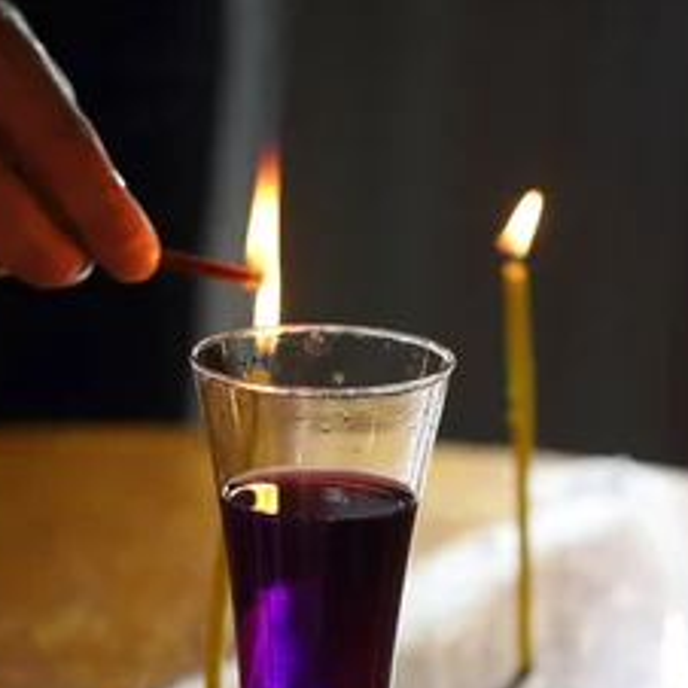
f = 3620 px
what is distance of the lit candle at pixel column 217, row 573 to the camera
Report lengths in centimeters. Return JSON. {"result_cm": 104.6}
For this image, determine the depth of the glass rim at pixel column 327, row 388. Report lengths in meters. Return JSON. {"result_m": 0.984}
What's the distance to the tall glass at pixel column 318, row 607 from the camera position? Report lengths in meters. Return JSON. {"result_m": 0.932}
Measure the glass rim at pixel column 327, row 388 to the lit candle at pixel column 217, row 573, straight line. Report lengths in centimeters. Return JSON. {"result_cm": 8.5}
